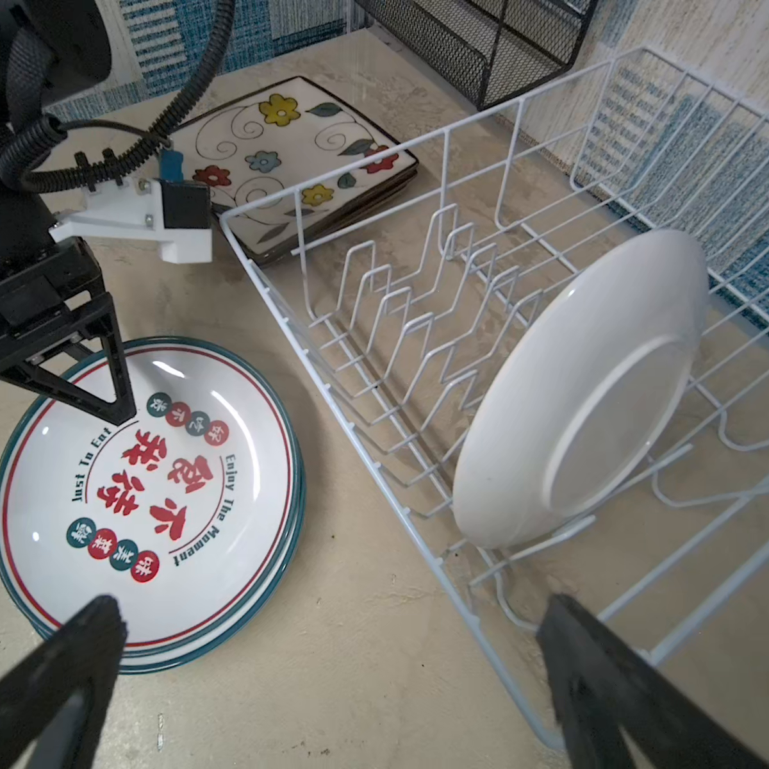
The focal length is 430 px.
The distance from the fingertips to the round white plate at (589, 382) is 16 centimeters.
Laterally, the dish rack at (405, 300) lies away from the gripper tips by 7 centimeters to the right.
In this image, the depth of the dish rack at (405, 300) is roughly 42 centimeters.
